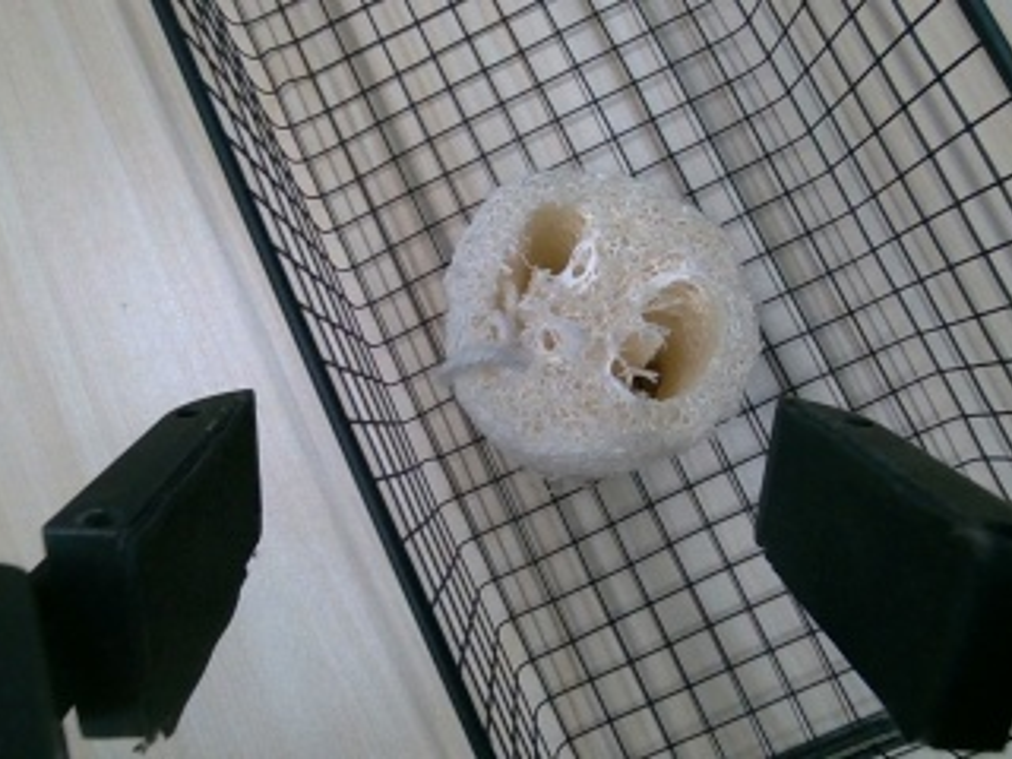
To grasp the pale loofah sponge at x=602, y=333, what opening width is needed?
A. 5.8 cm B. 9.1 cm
A. 5.8 cm

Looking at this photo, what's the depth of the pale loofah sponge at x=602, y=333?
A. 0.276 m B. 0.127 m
B. 0.127 m

